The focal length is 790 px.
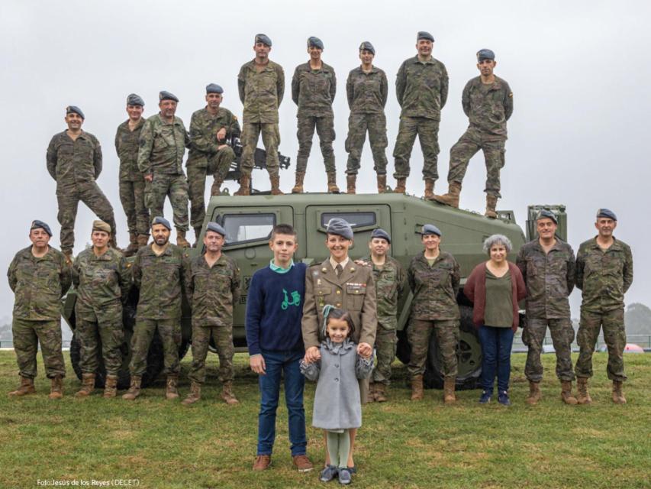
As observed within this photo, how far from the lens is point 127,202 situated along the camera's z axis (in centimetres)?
967

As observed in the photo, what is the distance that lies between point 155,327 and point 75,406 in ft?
3.46

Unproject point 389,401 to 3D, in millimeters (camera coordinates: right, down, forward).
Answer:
(629, 1538, 7750)

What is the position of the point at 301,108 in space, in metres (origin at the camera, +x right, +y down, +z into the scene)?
(-0.30, -1.67, 9.76)

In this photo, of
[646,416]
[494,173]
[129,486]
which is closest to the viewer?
[129,486]

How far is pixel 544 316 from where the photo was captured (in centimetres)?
744

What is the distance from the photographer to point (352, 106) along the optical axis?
32.0ft

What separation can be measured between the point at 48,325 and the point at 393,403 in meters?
3.57

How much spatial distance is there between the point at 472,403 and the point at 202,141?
4395mm

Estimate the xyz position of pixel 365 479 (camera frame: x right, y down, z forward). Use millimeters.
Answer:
(257, 1491, 5019)

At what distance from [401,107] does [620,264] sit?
347 centimetres

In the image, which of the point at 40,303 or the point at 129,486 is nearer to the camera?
the point at 129,486

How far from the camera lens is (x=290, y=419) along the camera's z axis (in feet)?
16.9

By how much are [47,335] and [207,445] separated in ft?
9.50

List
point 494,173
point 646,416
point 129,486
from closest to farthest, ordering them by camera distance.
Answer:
point 129,486 < point 646,416 < point 494,173

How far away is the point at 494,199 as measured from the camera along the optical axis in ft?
30.0

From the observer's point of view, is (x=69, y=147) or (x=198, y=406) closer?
(x=198, y=406)

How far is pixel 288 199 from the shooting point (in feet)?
27.8

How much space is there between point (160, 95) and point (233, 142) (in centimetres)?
111

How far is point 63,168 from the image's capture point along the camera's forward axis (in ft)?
31.0

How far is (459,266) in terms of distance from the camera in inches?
313

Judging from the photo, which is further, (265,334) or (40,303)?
(40,303)

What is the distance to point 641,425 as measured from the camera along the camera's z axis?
21.5 ft
